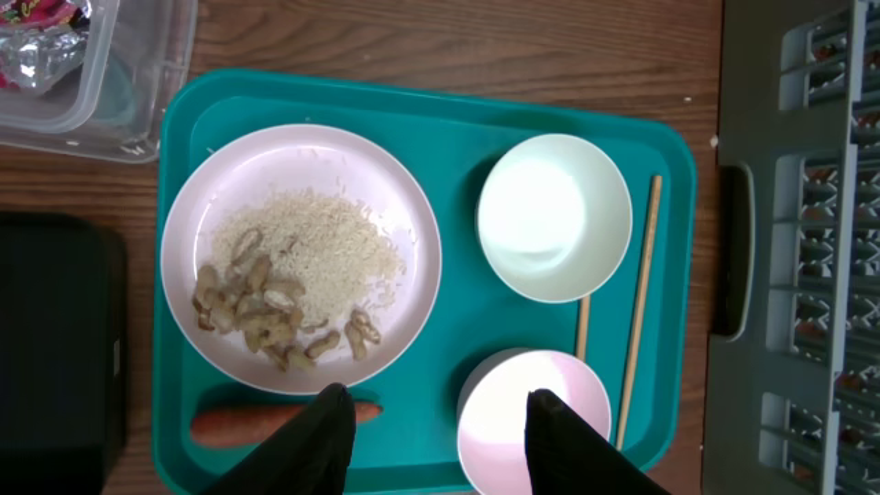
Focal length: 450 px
[request] If a text caption were centered exactly between the foil wrapper and the carrot, on which side of the caption would the carrot be: left or right?
[reply] Right.
[request] Which side of the carrot, left or right in the camera view, faces away from the foil wrapper?
[reply] Right.
[request] Reading the image line by line, starting at the top like a page of text, which of the carrot or the foil wrapper comes later?
[reply] The carrot.
[request] If you swept your eyes up from the bottom edge of the picture, which of the carrot or the foil wrapper would you come to first?
[reply] The carrot.
